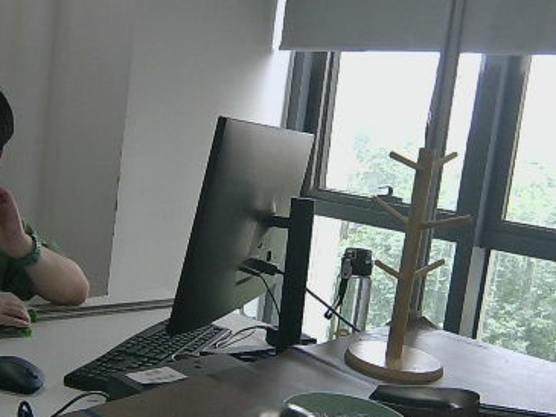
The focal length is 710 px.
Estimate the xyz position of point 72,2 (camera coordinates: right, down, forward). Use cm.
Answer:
(-70.4, -70.7, 240.6)

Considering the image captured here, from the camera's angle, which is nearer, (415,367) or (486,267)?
(415,367)

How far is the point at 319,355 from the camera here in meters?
1.113

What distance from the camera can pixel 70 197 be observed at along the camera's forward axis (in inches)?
96.03

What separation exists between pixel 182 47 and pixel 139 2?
0.831ft

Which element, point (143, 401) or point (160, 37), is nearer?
point (143, 401)

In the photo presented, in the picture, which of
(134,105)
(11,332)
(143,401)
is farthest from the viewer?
(134,105)

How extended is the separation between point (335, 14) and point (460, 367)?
6.204ft

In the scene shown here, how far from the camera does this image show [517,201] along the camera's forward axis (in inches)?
105.85

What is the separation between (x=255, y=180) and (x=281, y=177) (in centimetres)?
13.1

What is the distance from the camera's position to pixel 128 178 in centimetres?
237.0

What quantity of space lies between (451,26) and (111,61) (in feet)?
4.310

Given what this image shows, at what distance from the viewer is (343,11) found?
8.997 feet

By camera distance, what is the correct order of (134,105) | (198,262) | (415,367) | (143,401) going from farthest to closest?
(134,105)
(415,367)
(198,262)
(143,401)

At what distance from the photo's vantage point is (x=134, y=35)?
2.285 metres

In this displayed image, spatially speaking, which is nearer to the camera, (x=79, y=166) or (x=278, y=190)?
(x=278, y=190)

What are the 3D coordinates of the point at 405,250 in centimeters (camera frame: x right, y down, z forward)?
(19.8, 6.5, 111.5)

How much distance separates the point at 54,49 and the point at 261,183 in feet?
5.204

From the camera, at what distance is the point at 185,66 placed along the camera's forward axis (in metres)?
2.516

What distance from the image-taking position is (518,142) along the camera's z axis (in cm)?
268.2

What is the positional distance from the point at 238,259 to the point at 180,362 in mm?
188

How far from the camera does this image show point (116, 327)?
1.451m

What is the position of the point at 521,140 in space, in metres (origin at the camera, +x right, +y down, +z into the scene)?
(0.894, -0.249, 2.676)
